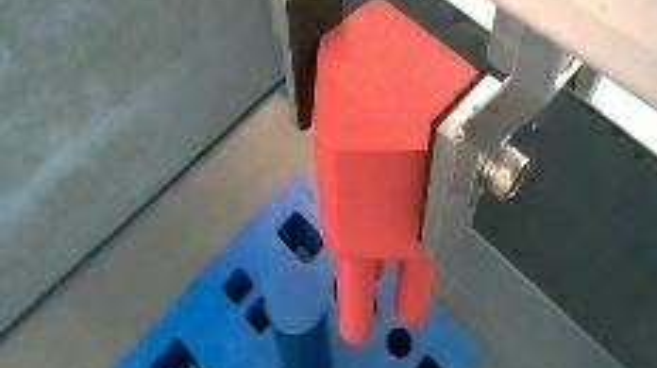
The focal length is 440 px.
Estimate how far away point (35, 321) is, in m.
0.45
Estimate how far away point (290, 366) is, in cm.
32.7
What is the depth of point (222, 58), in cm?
53.6
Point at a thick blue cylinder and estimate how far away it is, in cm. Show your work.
Pixel: (295, 301)
Endpoints: (274, 333), (327, 331)
Size in the image = √((327 − 274)² + (333 − 331)²) = 53 px
Physical size ≈ 3.7 cm
Distance = focal length × physical size ÷ size in the image = 440 × 3.7 ÷ 53 = 30.7 cm
